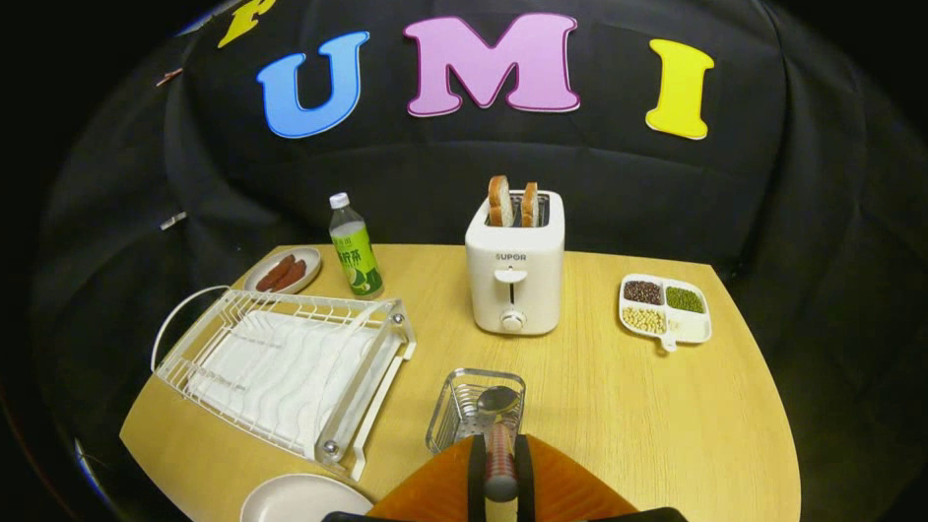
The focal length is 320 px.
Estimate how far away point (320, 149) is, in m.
0.57
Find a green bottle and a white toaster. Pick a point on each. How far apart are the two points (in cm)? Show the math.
Green bottle: pixel (350, 234), depth ≈ 43.6 cm
White toaster: pixel (511, 254), depth ≈ 35.5 cm
Difference in the image plane ≈ 24.8 cm
Depth difference = 43.6 − 35.5 = 8.1 cm
Straight-line distance = √(difference in the image plane² + depth difference²) = √(24.8² + 8.1²) = 26.1 cm
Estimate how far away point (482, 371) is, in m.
0.29
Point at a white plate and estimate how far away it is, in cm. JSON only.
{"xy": [293, 500], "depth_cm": 24.1}
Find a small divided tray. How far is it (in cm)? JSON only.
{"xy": [669, 323], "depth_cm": 43.1}
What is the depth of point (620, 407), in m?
0.34
